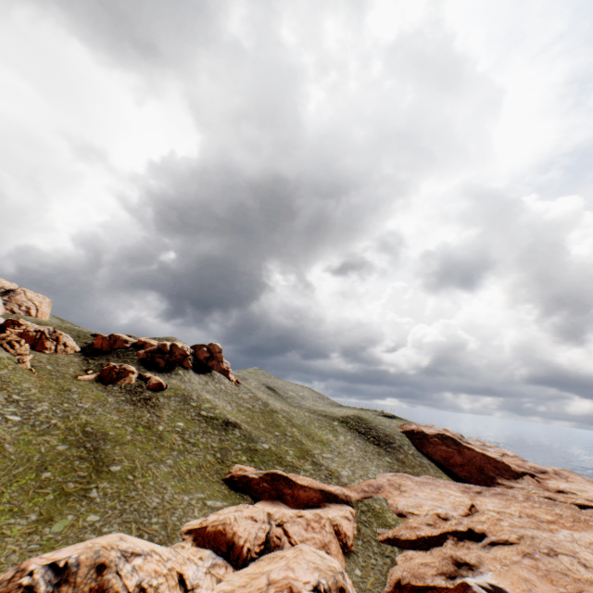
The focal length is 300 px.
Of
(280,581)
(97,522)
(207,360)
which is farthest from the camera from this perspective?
(207,360)

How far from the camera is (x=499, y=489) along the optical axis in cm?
5316

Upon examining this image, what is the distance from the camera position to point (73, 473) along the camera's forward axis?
31484mm

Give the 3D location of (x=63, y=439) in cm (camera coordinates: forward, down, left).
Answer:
(3622, 1749, 2847)

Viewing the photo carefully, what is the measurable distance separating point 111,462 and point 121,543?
1784 centimetres

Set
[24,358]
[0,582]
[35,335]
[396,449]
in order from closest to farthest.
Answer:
[0,582], [24,358], [35,335], [396,449]

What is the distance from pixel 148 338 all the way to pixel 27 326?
22058mm

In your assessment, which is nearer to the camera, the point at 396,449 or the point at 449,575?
the point at 449,575

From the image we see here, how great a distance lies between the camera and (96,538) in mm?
20984

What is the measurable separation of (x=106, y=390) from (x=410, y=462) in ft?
197

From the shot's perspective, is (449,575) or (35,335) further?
(35,335)

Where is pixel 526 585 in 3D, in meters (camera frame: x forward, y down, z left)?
(26.97, 26.25, -20.94)

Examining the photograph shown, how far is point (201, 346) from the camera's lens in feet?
250

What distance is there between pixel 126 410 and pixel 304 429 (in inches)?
1360

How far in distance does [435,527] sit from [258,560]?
80.4 ft

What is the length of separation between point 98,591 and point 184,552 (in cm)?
949

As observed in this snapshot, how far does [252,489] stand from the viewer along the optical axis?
128 feet

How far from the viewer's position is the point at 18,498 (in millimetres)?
26828

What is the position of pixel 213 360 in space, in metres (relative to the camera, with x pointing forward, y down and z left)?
(74.88, 16.26, 20.94)

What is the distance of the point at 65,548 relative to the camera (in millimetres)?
19578

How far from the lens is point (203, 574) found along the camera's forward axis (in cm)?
2395

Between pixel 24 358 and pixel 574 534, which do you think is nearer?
pixel 574 534

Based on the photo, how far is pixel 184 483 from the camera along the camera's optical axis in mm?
35969
